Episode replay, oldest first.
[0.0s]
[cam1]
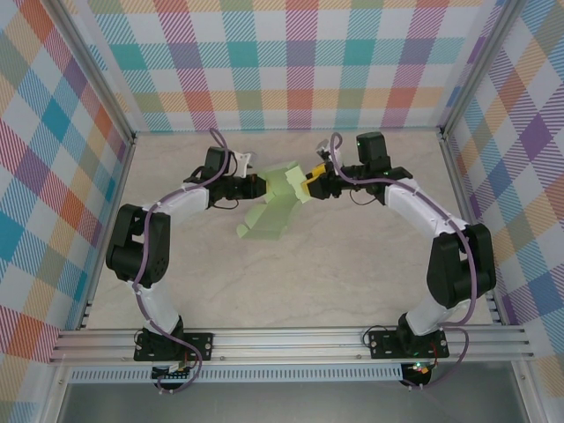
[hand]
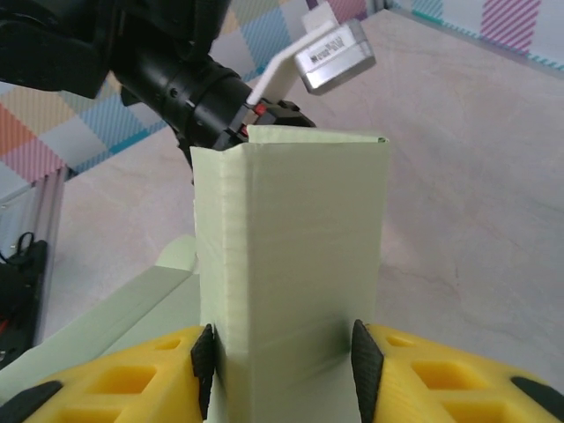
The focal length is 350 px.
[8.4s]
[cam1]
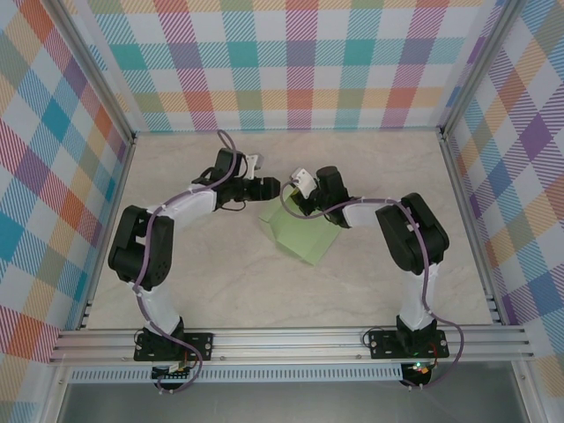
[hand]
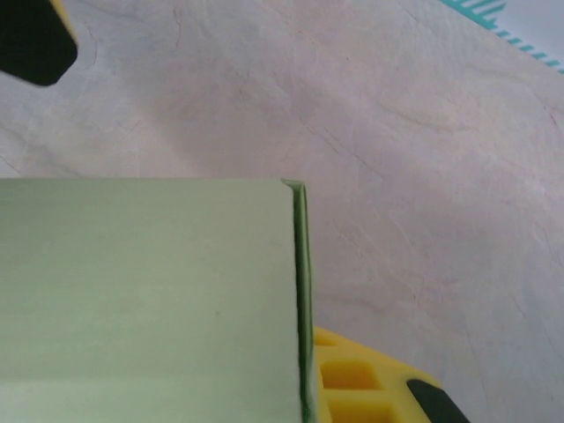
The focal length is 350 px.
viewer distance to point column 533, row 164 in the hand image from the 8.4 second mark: 0.21 meters
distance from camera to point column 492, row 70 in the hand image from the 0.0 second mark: 0.46 meters
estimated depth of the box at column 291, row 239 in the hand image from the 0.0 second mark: 0.08 meters
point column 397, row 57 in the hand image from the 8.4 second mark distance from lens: 0.26 meters
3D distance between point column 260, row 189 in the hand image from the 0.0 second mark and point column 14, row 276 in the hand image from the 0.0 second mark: 0.53 meters
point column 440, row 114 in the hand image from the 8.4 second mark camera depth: 0.23 meters
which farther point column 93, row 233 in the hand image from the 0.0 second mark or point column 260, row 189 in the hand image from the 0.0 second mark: point column 93, row 233 in the hand image from the 0.0 second mark
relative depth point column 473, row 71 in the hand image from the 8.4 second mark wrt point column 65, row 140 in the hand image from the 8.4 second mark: 0.07 meters
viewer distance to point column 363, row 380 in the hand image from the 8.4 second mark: 0.07 meters
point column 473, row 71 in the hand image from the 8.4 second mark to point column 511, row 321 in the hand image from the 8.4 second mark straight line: 0.19 meters
